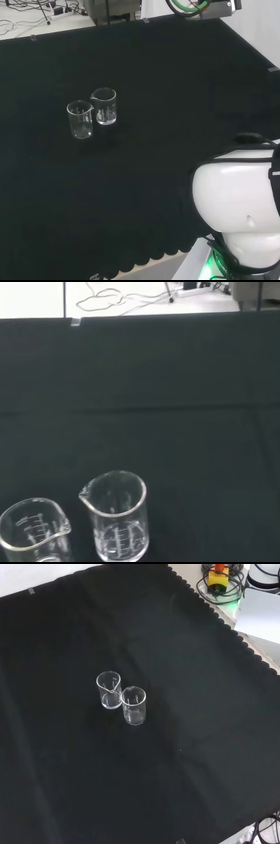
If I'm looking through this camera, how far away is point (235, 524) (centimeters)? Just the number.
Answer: 58.9
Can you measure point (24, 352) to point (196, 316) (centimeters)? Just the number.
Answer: 36.9
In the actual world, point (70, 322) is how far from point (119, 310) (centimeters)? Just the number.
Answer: 144.7
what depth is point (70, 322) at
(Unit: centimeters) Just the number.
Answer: 102.8
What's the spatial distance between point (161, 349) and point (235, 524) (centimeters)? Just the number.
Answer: 44.3
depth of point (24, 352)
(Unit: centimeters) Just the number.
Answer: 94.0
